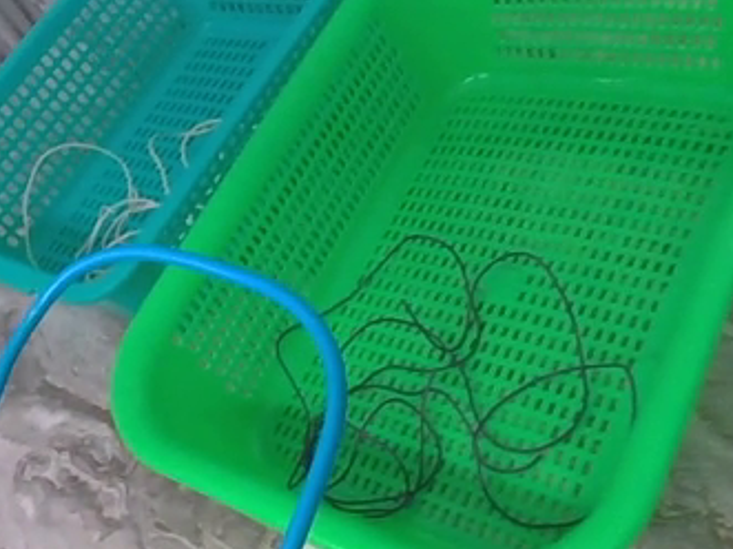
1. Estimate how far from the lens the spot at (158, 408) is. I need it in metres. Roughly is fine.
0.42 metres
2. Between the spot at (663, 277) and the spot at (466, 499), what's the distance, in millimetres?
152 millimetres
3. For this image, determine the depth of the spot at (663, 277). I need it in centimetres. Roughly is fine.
46 centimetres
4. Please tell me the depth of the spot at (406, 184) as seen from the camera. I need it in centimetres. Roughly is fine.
56 centimetres
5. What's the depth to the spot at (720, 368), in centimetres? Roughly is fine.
43 centimetres
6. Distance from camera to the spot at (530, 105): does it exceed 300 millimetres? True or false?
true
